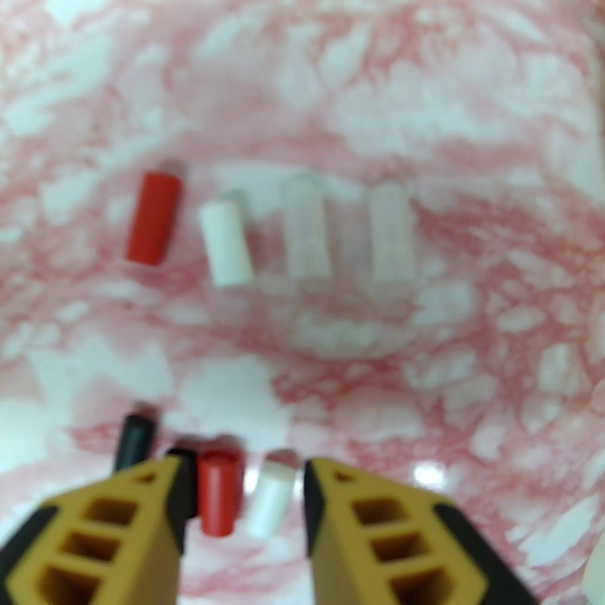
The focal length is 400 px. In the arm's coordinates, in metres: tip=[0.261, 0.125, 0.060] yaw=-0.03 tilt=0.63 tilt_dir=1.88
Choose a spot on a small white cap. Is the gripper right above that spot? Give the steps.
Small white cap: pixel (307, 249)
Spot straight below the gripper: (289, 424)
Gap right in the image ≈ 0.008 m
Gap up in the image ≈ 0.068 m
Image right, in the arm's axes = (cos(yaw), sin(yaw)) = (cos(-0.03), sin(-0.03)) = (1.000, -0.030)
Image up, in the arm's axes = (-sin(yaw), cos(yaw)) = (0.030, 1.000)
Move = gap right · image right + gap up · image up = 0.008 · (1.000, -0.030) + 0.068 · (0.030, 1.000) = (0.010, 0.068) m
Target = tip + move = (0.261, 0.125) + (0.010, 0.068) = (0.271, 0.193) m
Length of the move = √(0.010² + 0.068²) = 0.069 m
Lined up (within 0.02 m)? 0.069 ≥ 0.02, so no
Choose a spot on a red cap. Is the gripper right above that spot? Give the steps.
Red cap: pixel (158, 200)
Spot straight below the gripper: (289, 424)
Gap right in the image ≈ -0.049 m
Gap up in the image ≈ 0.090 m
Image right, in the arm's axes = (cos(yaw), sin(yaw)) = (cos(-0.03), sin(-0.03)) = (1.000, -0.030)
Image up, in the arm's axes = (-sin(yaw), cos(yaw)) = (0.030, 1.000)
Move = gap right · image right + gap up · image up = -0.049 · (1.000, -0.030) + 0.090 · (0.030, 1.000) = (-0.046, 0.091) m
Target = tip + move = (0.261, 0.125) + (-0.046, 0.091) = (0.215, 0.216) m
Length of the move = √((-0.046)² + 0.091²) = 0.102 m
Lined up (within 0.02 m)? 0.102 ≥ 0.02, so no
